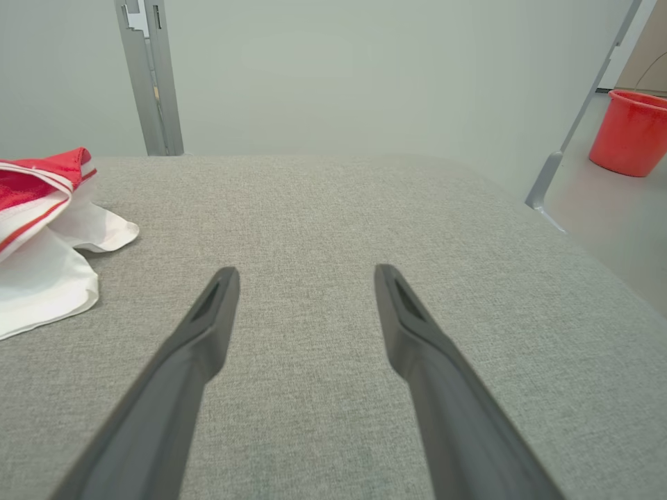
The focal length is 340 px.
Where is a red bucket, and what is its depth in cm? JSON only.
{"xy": [641, 132], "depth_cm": 136.2}
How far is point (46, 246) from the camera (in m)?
0.206
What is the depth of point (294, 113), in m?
0.714
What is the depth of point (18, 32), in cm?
54.3
